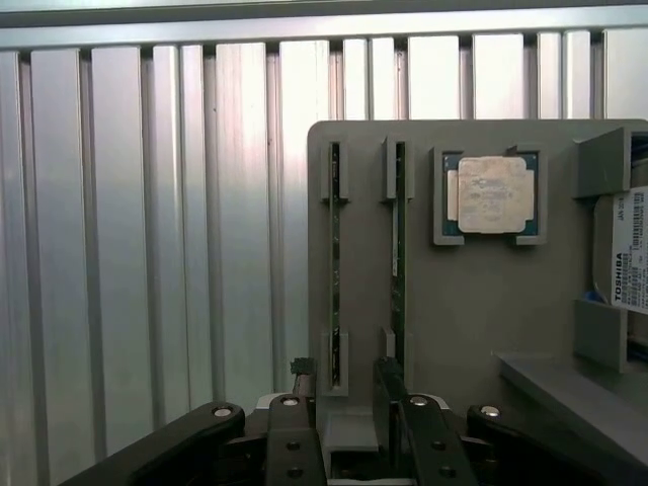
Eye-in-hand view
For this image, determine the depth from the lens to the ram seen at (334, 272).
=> 22.7 centimetres
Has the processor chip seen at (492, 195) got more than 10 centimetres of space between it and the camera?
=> Yes
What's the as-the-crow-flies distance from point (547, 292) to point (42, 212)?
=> 32.0 centimetres
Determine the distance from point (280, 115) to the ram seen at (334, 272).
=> 10.4 centimetres
